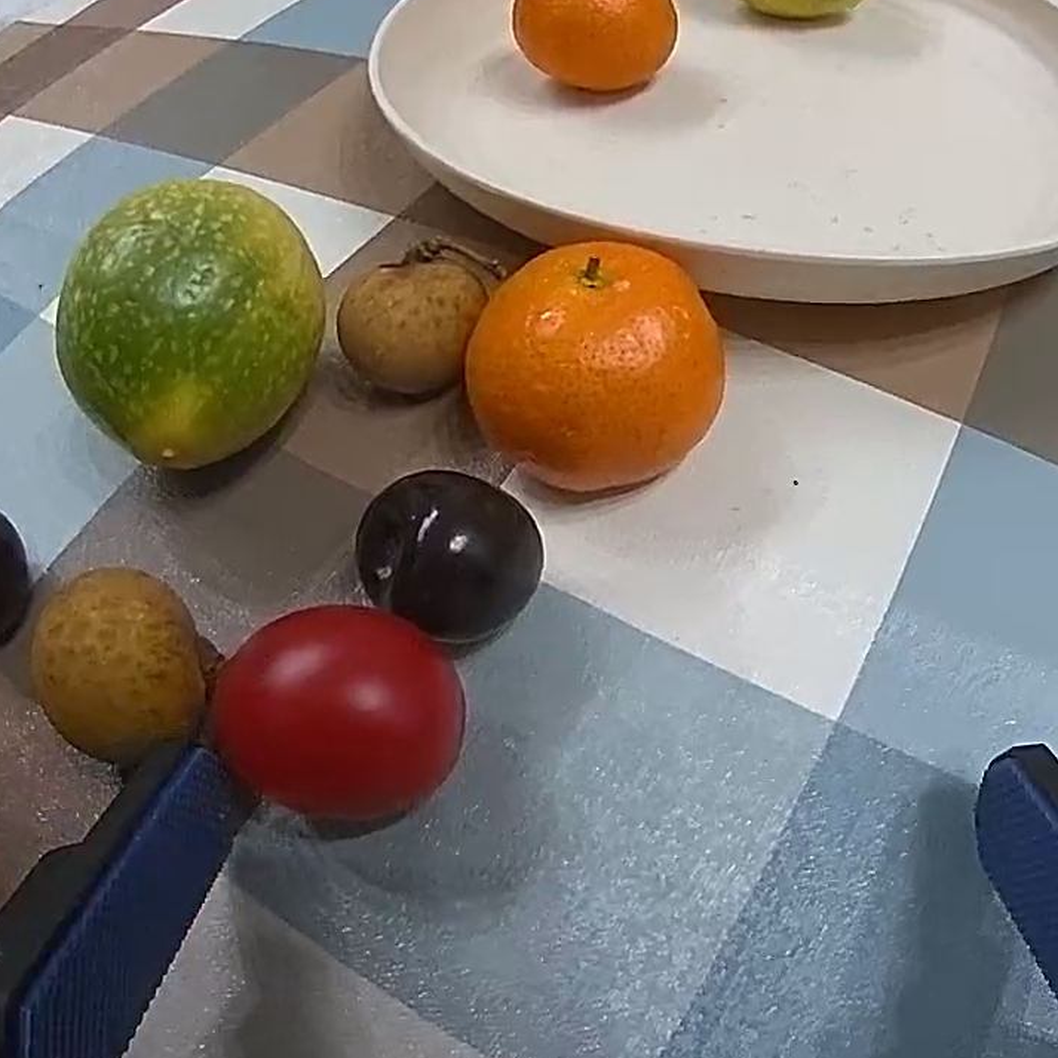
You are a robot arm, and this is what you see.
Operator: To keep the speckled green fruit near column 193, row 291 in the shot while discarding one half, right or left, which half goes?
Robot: Right
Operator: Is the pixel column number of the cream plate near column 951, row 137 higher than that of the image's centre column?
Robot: Yes
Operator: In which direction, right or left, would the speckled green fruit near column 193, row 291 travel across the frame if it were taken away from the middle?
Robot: Left
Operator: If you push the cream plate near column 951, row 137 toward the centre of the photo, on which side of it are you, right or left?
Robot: Right
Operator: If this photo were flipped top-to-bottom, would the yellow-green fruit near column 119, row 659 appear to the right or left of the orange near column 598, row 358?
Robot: Left
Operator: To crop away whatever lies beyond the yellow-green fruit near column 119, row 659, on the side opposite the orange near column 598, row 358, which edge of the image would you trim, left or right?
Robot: Left
